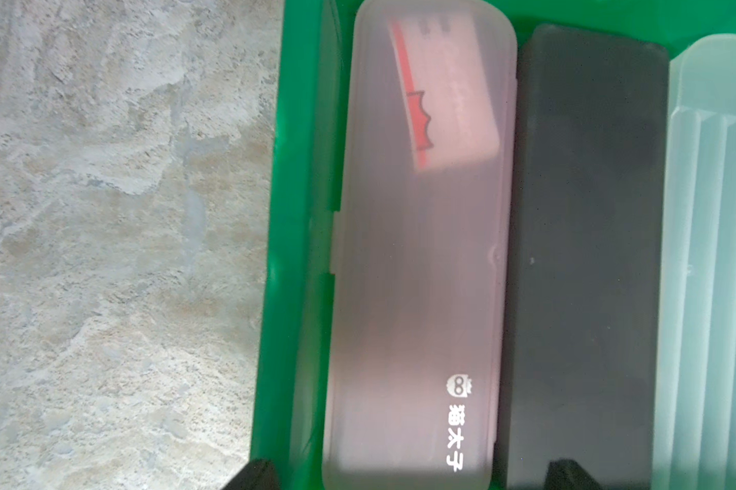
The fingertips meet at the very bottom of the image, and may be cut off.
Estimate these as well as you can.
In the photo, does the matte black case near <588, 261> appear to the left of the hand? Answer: nope
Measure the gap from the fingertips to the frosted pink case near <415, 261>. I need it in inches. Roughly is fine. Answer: about 3 in
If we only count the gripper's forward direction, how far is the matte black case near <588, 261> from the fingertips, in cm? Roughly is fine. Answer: about 7 cm
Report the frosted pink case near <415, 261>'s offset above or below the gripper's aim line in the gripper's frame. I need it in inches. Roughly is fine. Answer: up: 1 in
